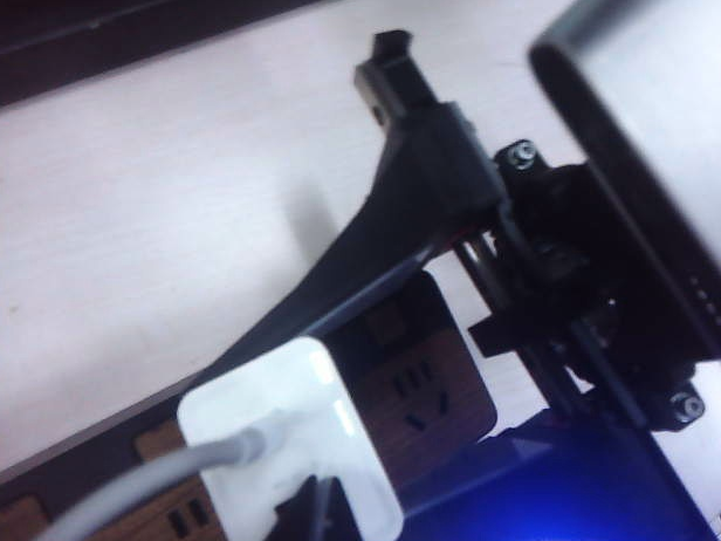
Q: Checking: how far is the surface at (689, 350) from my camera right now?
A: 0.115 metres
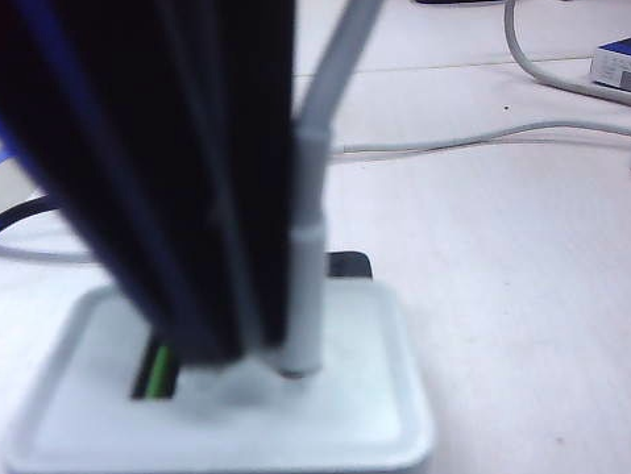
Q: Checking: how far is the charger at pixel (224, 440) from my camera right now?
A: 0.065 metres
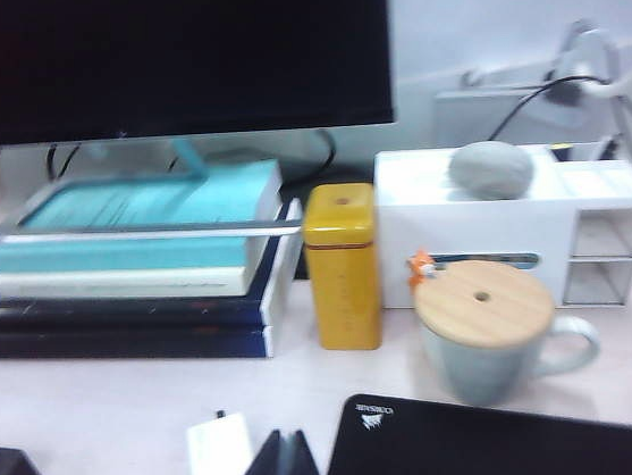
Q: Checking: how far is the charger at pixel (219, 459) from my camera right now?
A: 0.379 metres
